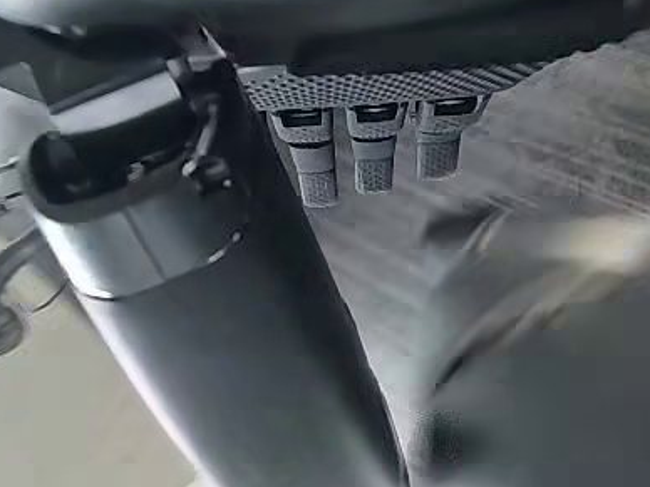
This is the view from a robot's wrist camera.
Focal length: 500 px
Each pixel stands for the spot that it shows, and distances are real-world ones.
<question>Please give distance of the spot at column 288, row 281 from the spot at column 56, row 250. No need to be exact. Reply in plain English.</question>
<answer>The distance is about 3 cm.</answer>
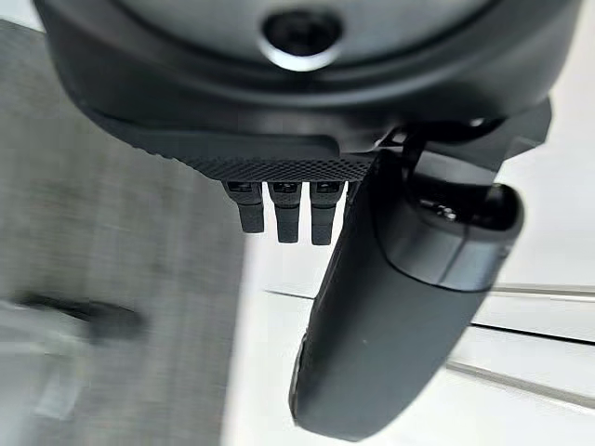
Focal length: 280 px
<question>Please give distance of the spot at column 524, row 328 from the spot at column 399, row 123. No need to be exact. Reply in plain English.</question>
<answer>The distance is about 22 cm.</answer>
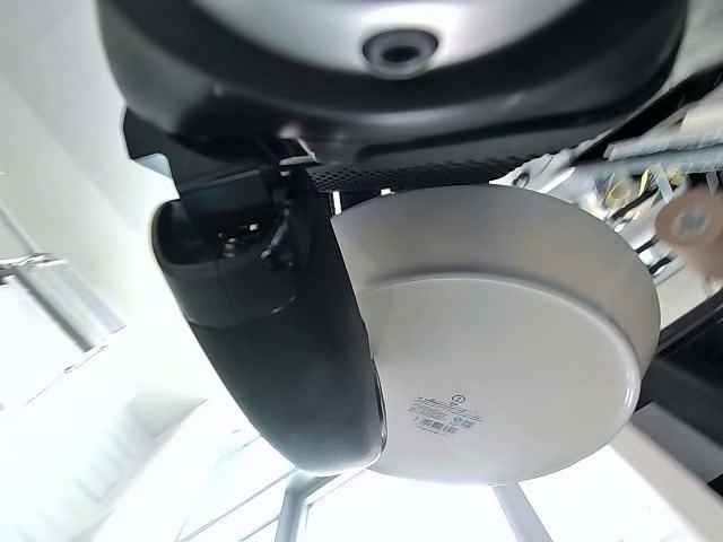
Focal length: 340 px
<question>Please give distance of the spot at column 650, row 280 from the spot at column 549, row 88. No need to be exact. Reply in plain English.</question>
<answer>The distance is about 11 cm.</answer>
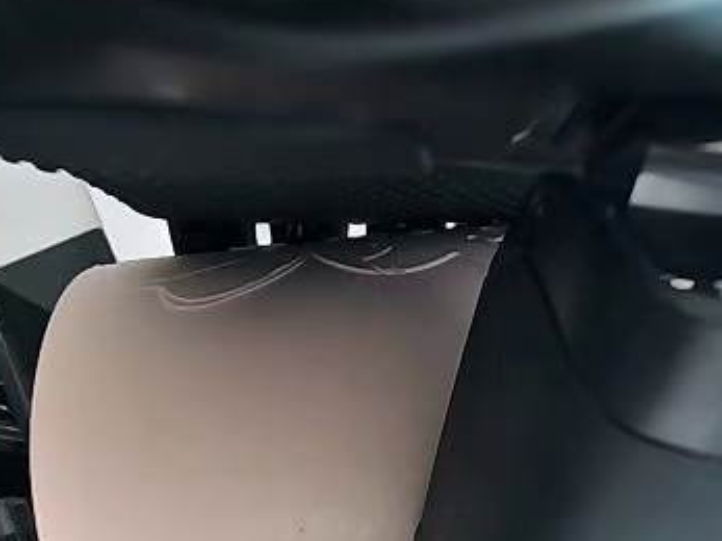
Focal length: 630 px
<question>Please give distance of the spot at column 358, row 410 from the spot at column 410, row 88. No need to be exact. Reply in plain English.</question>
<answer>The distance is about 5 cm.</answer>
